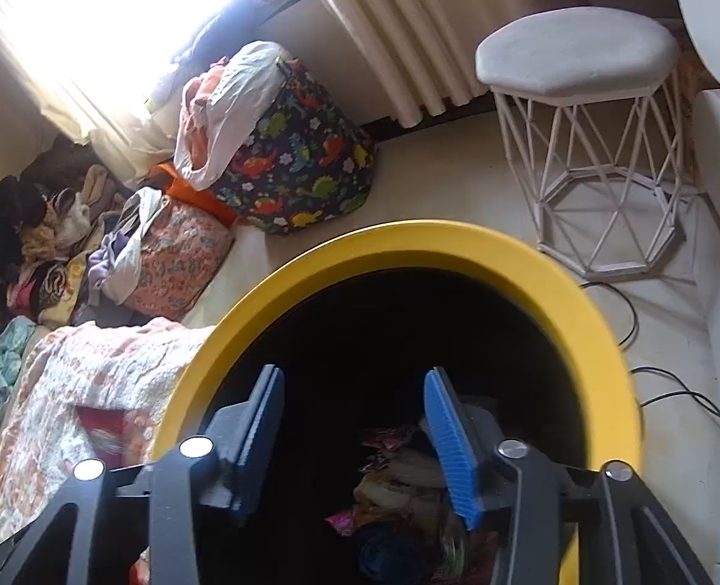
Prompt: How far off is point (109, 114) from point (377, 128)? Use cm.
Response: 119.4 cm.

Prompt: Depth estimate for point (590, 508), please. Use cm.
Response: 6.2 cm.

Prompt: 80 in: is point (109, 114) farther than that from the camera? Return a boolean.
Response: False

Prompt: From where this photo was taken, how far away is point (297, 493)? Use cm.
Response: 28.0 cm.

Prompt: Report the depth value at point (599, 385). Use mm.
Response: 110 mm.

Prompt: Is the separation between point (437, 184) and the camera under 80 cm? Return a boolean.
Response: False

